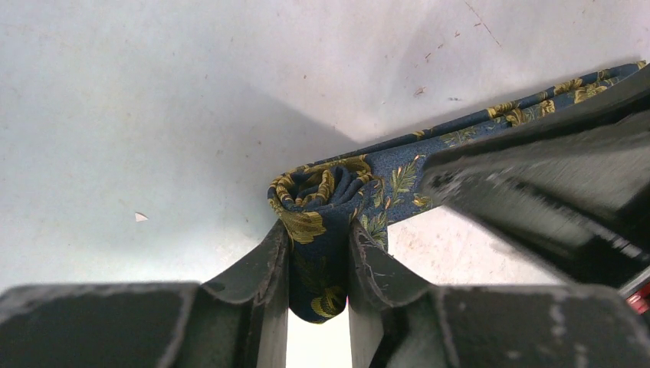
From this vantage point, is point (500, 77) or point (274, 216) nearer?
point (274, 216)

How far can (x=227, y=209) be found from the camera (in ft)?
0.490

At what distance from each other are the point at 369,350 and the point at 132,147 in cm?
11.1

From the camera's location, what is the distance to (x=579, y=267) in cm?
12.4

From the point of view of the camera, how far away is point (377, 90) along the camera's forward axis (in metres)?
0.176

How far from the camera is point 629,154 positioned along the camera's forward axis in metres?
0.107

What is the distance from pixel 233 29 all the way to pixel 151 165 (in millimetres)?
64

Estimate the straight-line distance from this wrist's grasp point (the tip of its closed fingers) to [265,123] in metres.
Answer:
0.052

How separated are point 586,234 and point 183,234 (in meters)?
0.161

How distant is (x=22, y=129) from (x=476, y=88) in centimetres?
23.1

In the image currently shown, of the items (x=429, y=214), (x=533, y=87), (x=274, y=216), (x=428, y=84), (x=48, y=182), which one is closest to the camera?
(x=48, y=182)

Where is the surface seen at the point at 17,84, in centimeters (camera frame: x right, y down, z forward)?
(-10.0, -3.2, 10.5)

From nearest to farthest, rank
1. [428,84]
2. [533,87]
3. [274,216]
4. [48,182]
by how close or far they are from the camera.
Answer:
[48,182] < [274,216] < [428,84] < [533,87]

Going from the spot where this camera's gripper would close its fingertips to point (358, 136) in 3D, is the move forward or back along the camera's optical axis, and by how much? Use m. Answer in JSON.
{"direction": "forward", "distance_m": 0.027}

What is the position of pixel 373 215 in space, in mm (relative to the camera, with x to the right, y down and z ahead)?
(24, 16, 173)

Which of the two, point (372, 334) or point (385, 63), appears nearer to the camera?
point (372, 334)

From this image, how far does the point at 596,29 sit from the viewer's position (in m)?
0.276

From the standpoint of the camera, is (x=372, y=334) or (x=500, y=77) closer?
(x=372, y=334)

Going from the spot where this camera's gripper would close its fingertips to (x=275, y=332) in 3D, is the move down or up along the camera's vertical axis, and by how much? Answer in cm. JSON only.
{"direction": "down", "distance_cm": 1.8}

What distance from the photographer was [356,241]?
0.108 meters

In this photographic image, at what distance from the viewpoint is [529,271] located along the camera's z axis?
1.015 feet

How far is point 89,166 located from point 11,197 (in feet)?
0.080

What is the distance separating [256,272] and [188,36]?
3.83 inches

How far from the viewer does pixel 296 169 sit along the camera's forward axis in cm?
15.7

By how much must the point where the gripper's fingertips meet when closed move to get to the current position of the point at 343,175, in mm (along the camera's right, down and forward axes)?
(10, -22, 0)

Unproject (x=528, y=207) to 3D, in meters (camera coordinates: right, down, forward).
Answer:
(0.078, 0.009, 0.126)

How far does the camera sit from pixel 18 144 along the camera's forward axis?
108 millimetres
